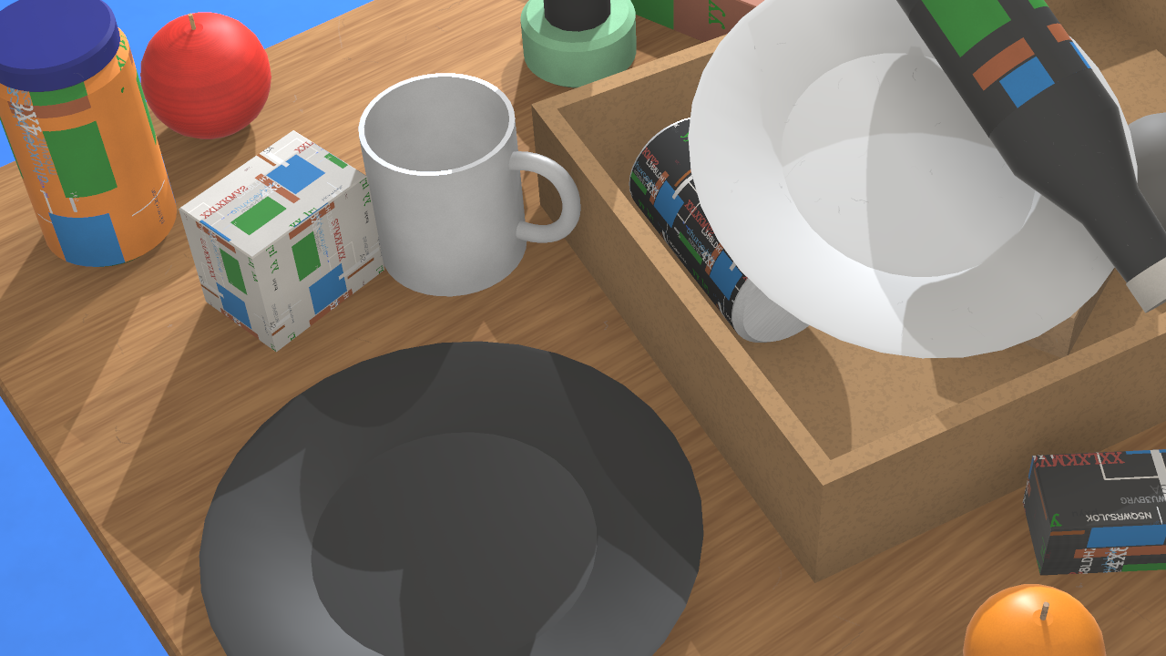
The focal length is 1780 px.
From the viewpoint of this photo, the mug @ x=458, y=207 is ninety-three centimetres away.
Along the camera's viewing axis, the point at x=658, y=251 is eighty-nine centimetres out.
Seen from the camera, the box @ x=283, y=239 lies at a depth of ninety-two centimetres.
Relative to the camera, the plate @ x=455, y=514 sits at a depth of eighty-seven centimetres.
Subtracting the depth of the point at x=784, y=261 from that of the point at x=37, y=466 gives one hundred two centimetres.
Relative to the camera, the jar @ x=82, y=132 sits at a depth of ninety-three centimetres.
Between the mug @ x=458, y=207 and the point at x=1140, y=113, the distance is forty-two centimetres.
Looking through the camera, the point at x=239, y=646 is about eighty-one centimetres away.
